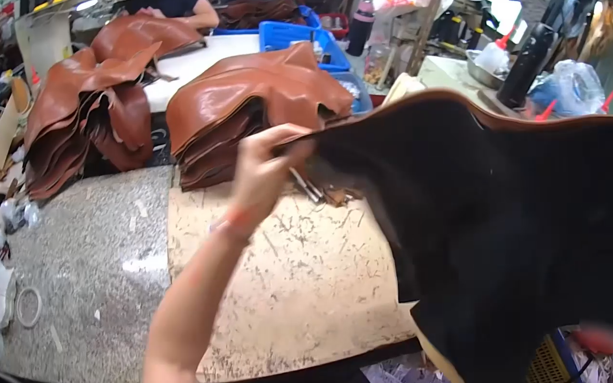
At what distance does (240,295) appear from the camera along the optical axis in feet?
1.620

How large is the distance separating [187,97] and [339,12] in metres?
2.450

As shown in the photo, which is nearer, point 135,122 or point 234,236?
point 234,236

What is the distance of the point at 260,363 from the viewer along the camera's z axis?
41.7 centimetres

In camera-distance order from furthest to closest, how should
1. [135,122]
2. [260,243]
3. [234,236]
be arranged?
[135,122] > [260,243] > [234,236]

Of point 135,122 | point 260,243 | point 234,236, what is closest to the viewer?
point 234,236

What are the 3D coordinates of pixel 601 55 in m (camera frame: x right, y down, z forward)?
(1.201, -0.592, 0.672)

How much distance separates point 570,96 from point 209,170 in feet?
2.598

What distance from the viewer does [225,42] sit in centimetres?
101.2

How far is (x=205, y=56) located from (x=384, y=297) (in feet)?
3.051

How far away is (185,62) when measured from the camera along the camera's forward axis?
34.77 inches

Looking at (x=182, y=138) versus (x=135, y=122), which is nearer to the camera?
(x=182, y=138)

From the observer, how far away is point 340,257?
56.6 centimetres

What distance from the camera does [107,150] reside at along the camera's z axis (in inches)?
22.33

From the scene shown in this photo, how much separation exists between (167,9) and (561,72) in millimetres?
1376

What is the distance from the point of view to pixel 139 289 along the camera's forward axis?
46.7 centimetres

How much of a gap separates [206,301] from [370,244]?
37.8 centimetres

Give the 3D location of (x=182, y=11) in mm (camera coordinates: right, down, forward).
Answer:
(-563, -748, 1014)

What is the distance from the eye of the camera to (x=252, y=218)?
1.049ft

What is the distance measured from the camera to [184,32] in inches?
33.63

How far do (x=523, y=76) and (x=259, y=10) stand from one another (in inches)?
51.94

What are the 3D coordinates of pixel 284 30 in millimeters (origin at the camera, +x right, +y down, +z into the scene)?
(-125, -738, 1226)

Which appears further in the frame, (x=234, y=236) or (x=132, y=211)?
(x=132, y=211)
